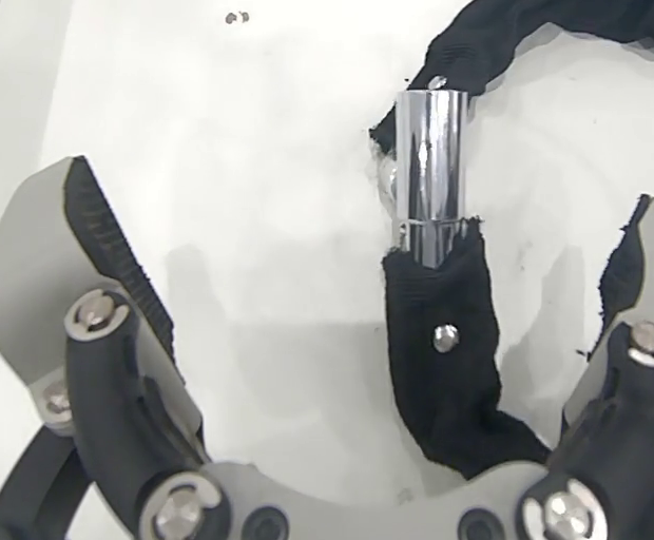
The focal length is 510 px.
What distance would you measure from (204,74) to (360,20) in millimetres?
61

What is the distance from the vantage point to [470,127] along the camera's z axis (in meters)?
0.162

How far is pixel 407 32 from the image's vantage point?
6.80 inches

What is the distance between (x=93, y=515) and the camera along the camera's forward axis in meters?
0.153

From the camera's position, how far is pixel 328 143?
0.551 ft

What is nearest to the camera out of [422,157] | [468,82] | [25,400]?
[422,157]

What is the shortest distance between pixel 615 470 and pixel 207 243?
13.0 centimetres

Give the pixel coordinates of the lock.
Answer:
(429, 176)

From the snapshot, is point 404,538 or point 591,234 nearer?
point 404,538

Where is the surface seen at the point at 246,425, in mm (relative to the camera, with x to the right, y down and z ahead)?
(-22, 43, 154)

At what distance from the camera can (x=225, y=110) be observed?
17.6cm

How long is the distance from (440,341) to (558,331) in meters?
0.042

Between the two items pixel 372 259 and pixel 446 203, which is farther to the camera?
pixel 372 259

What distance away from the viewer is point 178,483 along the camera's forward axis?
6.8 cm

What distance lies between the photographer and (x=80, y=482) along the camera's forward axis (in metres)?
0.092

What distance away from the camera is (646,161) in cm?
15.1

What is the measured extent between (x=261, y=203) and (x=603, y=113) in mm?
119

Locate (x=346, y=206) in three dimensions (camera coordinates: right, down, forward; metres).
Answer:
(0.006, -0.020, 0.162)
